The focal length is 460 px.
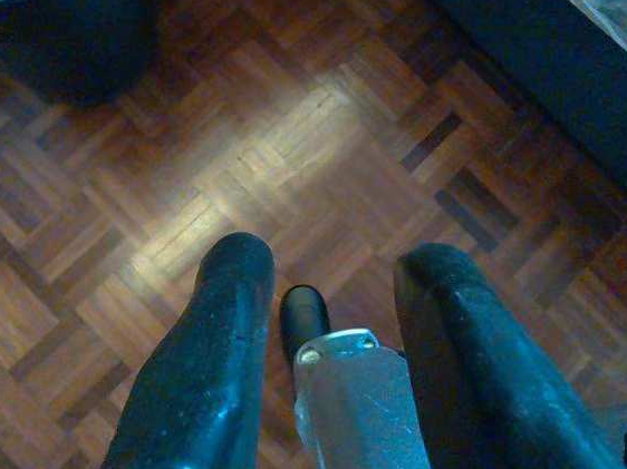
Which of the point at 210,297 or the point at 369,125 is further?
the point at 369,125

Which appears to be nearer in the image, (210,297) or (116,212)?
(210,297)

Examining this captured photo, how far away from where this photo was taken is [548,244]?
704mm

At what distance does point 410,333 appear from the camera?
9.6cm

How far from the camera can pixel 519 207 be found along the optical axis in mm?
706

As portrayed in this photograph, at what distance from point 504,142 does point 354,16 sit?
0.312m

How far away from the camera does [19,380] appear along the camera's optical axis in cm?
61.5

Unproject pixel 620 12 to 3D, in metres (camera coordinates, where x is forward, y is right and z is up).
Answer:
(0.521, 0.348, 0.252)

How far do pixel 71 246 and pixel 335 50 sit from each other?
499 mm

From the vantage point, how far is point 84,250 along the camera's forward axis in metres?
0.644

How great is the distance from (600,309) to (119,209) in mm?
746

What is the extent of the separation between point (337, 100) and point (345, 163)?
100mm

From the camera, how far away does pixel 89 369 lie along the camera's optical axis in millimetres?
622

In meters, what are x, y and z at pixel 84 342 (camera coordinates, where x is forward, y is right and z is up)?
(0.627, -0.327, -0.154)

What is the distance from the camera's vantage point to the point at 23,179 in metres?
0.654

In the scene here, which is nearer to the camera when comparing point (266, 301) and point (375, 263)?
point (266, 301)

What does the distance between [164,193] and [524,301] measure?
568 mm

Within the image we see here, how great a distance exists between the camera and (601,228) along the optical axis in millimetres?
714

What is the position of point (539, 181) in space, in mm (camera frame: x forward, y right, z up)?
(714, 353, 84)

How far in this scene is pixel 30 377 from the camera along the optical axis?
0.616 metres

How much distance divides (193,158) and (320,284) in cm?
26.8
